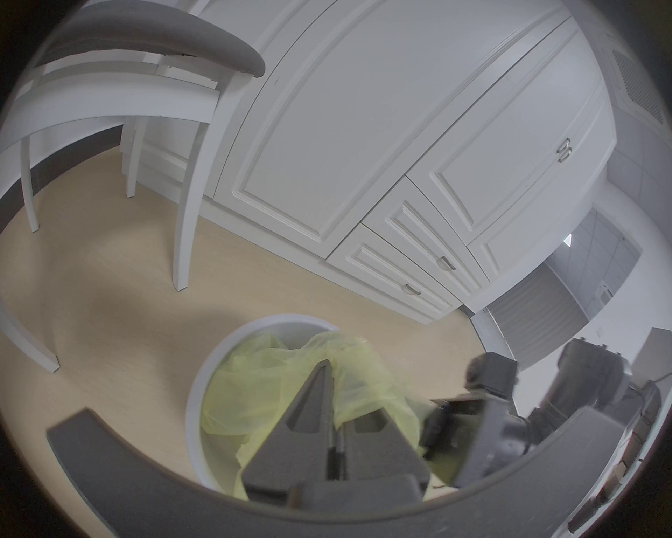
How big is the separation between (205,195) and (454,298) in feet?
3.663

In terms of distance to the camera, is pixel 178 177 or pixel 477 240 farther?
pixel 477 240

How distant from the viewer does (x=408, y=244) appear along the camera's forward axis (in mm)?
586

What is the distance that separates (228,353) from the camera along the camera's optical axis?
132mm

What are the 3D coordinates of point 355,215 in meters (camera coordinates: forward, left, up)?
(0.511, -0.058, 0.155)

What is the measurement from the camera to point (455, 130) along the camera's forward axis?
33.8cm

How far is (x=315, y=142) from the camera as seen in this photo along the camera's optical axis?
37.2 centimetres

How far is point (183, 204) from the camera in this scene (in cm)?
20.8

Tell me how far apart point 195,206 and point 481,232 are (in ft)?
2.713

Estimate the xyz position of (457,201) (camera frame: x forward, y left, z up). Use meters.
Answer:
(0.479, -0.382, 0.212)

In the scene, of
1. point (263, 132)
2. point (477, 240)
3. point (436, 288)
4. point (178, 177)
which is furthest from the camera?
point (436, 288)

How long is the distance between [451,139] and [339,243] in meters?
0.440

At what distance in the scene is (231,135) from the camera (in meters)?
0.337

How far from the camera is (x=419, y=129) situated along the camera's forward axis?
13.67 inches

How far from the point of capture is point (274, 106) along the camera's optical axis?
0.306 m

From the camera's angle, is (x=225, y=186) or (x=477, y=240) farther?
(x=477, y=240)

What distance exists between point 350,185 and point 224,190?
34.6cm

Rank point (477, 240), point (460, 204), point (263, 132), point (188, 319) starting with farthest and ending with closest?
point (477, 240) > point (460, 204) > point (263, 132) > point (188, 319)

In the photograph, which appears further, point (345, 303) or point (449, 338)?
point (449, 338)

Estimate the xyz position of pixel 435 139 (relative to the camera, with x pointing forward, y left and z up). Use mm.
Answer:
(361, -253, 328)

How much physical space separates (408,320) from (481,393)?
889 mm

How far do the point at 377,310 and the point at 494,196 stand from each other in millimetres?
639

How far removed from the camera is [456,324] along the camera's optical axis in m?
1.483
